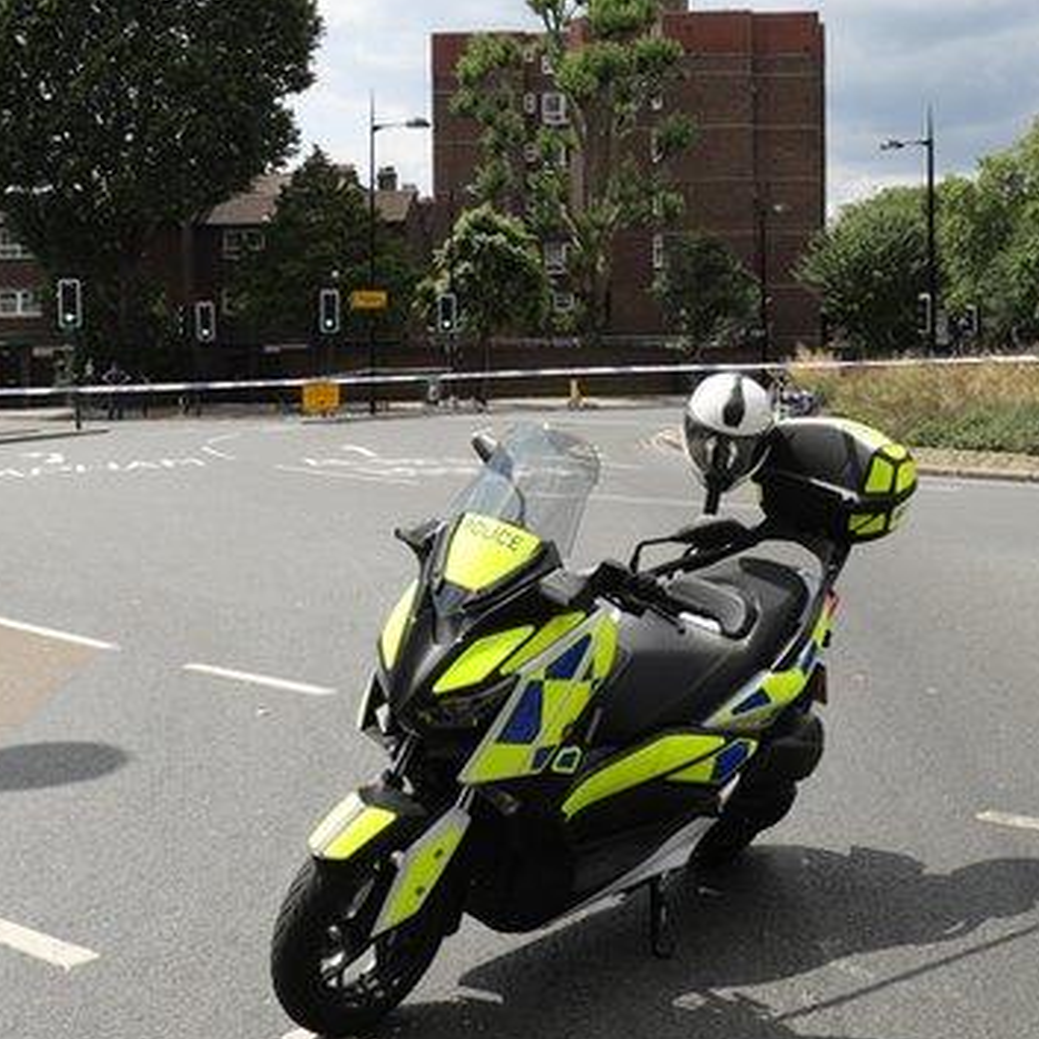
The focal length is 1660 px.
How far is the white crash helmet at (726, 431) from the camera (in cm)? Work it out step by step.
Edge pixels: (770, 385), (707, 509)
Real span ≈ 40.0 cm
Apparent span = sqrt((770 - 707)^2 + (509 - 385)^2) = 139 px
Distance = focal length * real span / apparent span = 1660 * 40.0 / 139 = 477.7 cm
